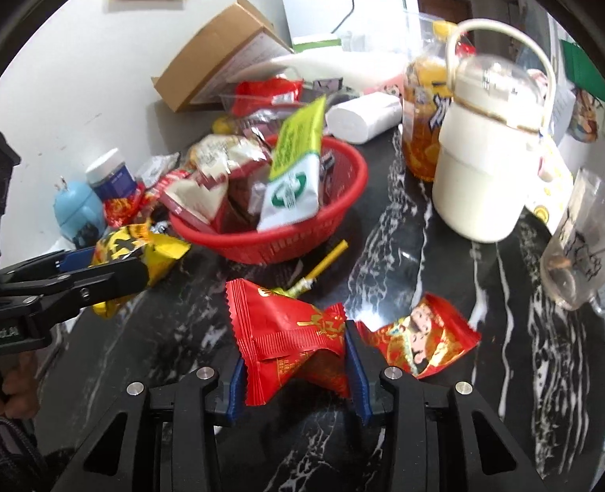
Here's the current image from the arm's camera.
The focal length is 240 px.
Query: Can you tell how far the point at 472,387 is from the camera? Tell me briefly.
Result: 58 millimeters.
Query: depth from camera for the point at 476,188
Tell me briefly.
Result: Roughly 154 millimeters from the viewpoint.
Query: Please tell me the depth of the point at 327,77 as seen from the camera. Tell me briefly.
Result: About 466 millimeters.
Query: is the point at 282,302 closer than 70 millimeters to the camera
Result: no
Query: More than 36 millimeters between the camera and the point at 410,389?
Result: yes
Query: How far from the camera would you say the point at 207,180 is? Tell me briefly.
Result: Estimated at 169 millimeters.
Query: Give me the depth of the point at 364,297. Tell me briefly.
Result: 173 millimeters from the camera.
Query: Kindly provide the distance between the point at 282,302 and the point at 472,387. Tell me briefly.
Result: Approximately 84 millimeters.
